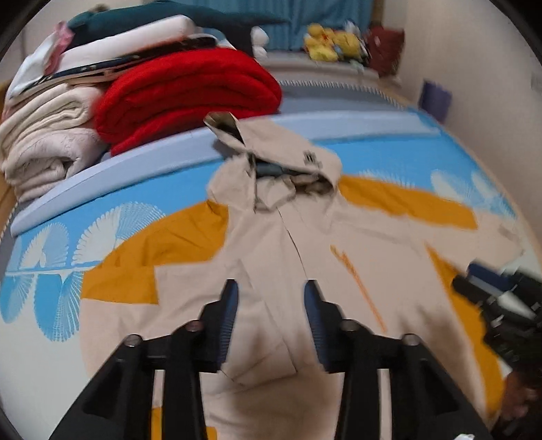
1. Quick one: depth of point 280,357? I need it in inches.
around 8 inches
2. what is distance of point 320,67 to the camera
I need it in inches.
around 36 inches
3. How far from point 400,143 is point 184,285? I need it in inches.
around 29 inches
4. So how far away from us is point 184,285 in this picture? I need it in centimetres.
around 26 centimetres
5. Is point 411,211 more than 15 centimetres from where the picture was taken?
yep
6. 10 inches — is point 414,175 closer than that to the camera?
nope
